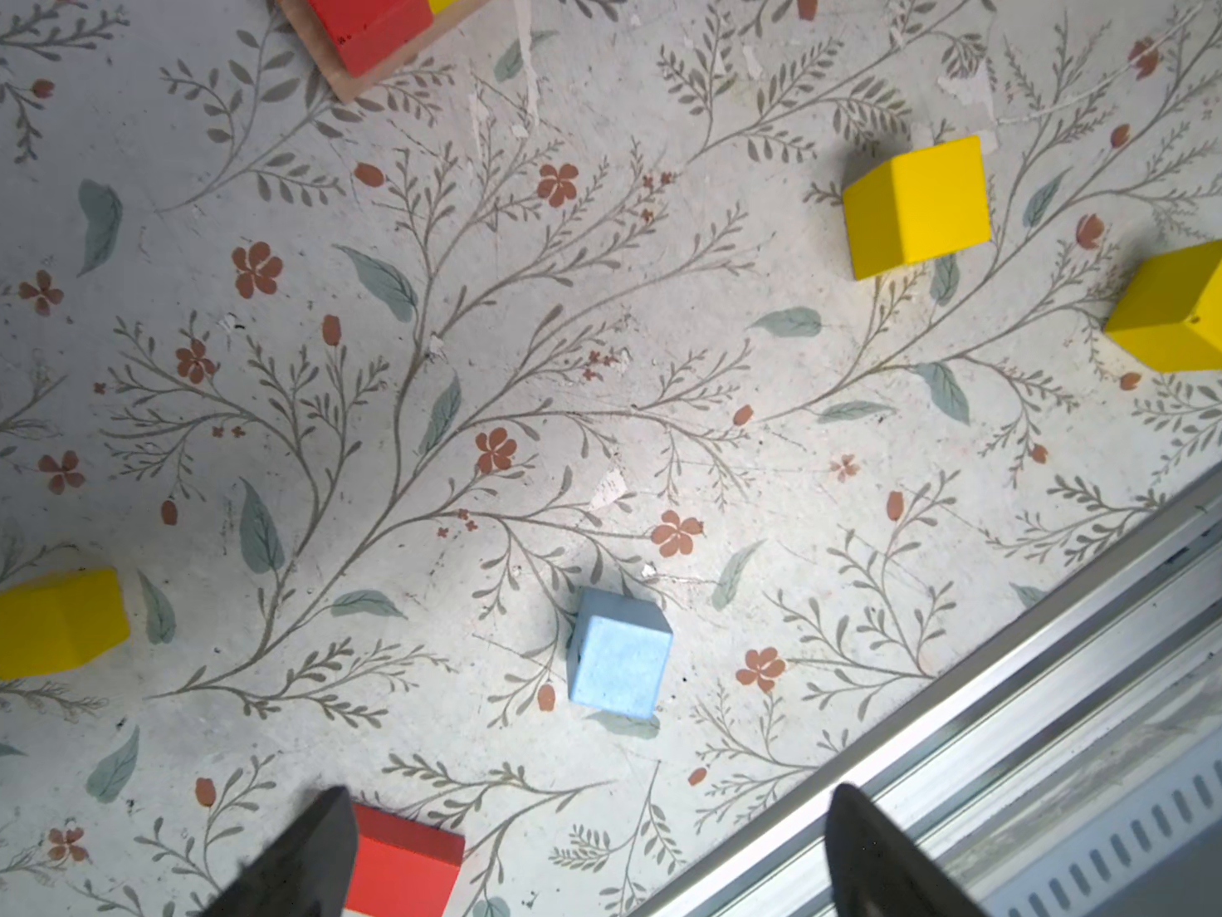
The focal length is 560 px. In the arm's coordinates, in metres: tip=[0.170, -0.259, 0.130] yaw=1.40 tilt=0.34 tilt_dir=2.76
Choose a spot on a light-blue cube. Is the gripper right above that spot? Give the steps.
Light-blue cube: pixel (618, 652)
Spot straight below the gripper: (559, 597)
Offset right in the image ≈ 0.019 m
Offset up in the image ≈ -0.010 m
Image right, in the arm's axes = (cos(yaw), sin(yaw)) = (cos(1.40), sin(1.40)) = (0.170, 0.985)
Image up, in the arm's axes = (-sin(yaw), cos(yaw)) = (-0.985, 0.170)
Move = offset right · image right + offset up · image up = 0.019 · (0.170, 0.985) + (-0.010) · (-0.985, 0.170) = (0.013, 0.017) m
Target = tip + move = (0.170, -0.259) + (0.013, 0.017) = (0.183, -0.242) m
Distance to move = √(0.013² + 0.017²) = 0.021 m
Lined up (within 0.02 m)? 0.021 ≥ 0.02, so no
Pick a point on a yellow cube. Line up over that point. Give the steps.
Yellow cube: pixel (1205, 299)
Spot straight below the gripper: (559, 597)
Offset right in the image ≈ 0.217 m
Offset up in the image ≈ 0.100 m
Image right, in the arm's axes = (cos(yaw), sin(yaw)) = (cos(1.40), sin(1.40)) = (0.170, 0.985)
Image up, in the arm's axes = (-sin(yaw), cos(yaw)) = (-0.985, 0.170)
Move = offset right · image right + offset up · image up = 0.217 · (0.170, 0.985) + 0.100 · (-0.985, 0.170) = (-0.062, 0.231) m
Target = tip + move = (0.170, -0.259) + (-0.062, 0.231) = (0.108, -0.028) m
Distance to move = √((-0.062)² + 0.231²) = 0.239 m
Lined up already (within 0.02 m)? 0.239 ≥ 0.02, so no
